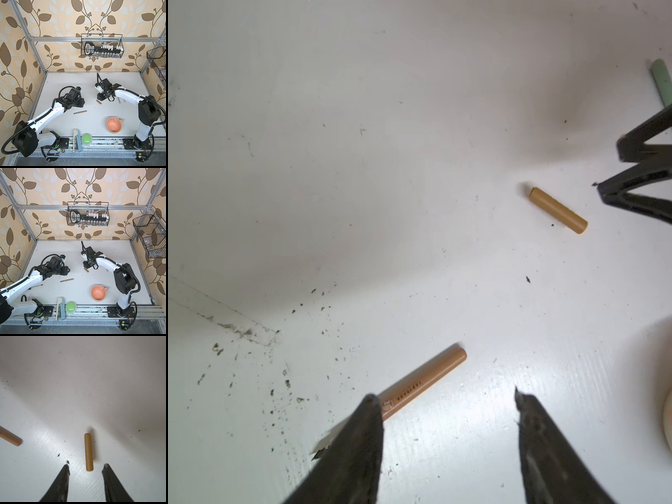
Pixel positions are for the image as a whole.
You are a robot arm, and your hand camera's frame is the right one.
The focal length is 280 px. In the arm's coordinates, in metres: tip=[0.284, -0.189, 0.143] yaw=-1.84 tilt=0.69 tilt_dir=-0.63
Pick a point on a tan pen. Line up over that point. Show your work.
Tan pen: pixel (424, 381)
Going straight down, the gripper lands at: (400, 352)
Offset right in the picture ~ 0.018 m
Offset up in the picture ~ -0.021 m
Picture right, in the arm's axes = (cos(yaw), sin(yaw)) = (cos(-1.84), sin(-1.84)) = (-0.266, -0.964)
Picture up, in the arm's axes = (-sin(yaw), cos(yaw)) = (0.964, -0.266)
Move = offset right * picture right + offset up * picture up = 0.018 * (-0.266, -0.964) + (-0.021) * (0.964, -0.266) = (-0.025, -0.012) m
Target = tip + move = (0.284, -0.189) + (-0.025, -0.012) = (0.259, -0.201) m
Length of the move = sqrt((-0.025)**2 + (-0.012)**2) = 0.028 m
Lined up to begin with (within 0.02 m)? 0.028 >= 0.02, so no
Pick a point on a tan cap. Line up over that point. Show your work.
Tan cap: pixel (558, 210)
Going straight down, the gripper lands at: (400, 352)
Offset right in the picture ~ 0.138 m
Offset up in the picture ~ 0.113 m
Picture right, in the arm's axes = (cos(yaw), sin(yaw)) = (cos(-1.84), sin(-1.84)) = (-0.266, -0.964)
Picture up, in the arm's axes = (-sin(yaw), cos(yaw)) = (0.964, -0.266)
Move = offset right * picture right + offset up * picture up = 0.138 * (-0.266, -0.964) + 0.113 * (0.964, -0.266) = (0.072, -0.163) m
Target = tip + move = (0.284, -0.189) + (0.072, -0.163) = (0.356, -0.352) m
Length of the move = sqrt(0.072**2 + (-0.163)**2) = 0.178 m
Lined up to begin with (within 0.02 m)? 0.178 >= 0.02, so no
